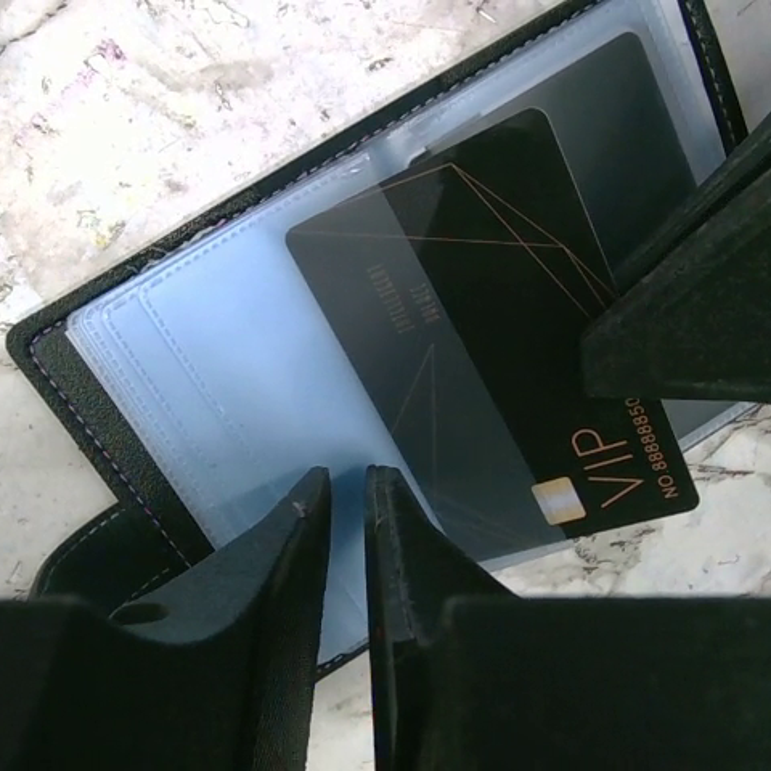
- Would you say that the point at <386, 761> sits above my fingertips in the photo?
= no
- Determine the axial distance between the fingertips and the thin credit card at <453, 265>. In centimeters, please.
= 2.5
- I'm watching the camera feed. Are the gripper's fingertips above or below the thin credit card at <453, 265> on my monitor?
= below
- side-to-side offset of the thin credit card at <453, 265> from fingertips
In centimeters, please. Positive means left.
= -2.1
